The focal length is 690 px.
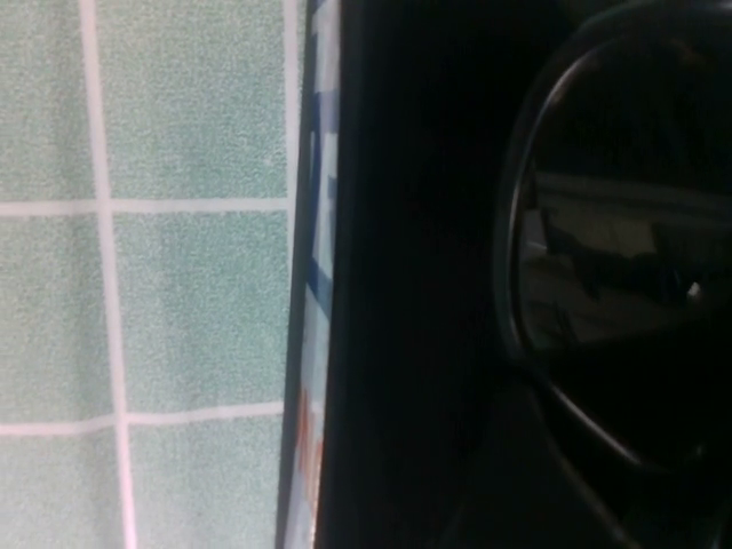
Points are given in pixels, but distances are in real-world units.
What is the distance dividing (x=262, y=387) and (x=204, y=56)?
77 mm

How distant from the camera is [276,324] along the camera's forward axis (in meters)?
0.167

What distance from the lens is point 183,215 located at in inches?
6.20

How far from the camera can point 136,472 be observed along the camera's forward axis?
0.557 ft

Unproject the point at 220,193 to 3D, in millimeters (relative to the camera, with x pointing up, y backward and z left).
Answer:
(22, -158, 33)

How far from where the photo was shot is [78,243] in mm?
156

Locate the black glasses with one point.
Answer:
(625, 275)

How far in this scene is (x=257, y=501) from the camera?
0.176 m

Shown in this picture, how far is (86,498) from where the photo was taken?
0.169 meters

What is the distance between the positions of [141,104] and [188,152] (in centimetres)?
1.4

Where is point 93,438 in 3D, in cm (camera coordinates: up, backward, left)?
(-3.6, -16.6, 6.4)

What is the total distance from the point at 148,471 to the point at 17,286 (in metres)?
0.053

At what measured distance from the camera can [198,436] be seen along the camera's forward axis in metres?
0.170

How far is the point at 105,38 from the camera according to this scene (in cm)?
14.7
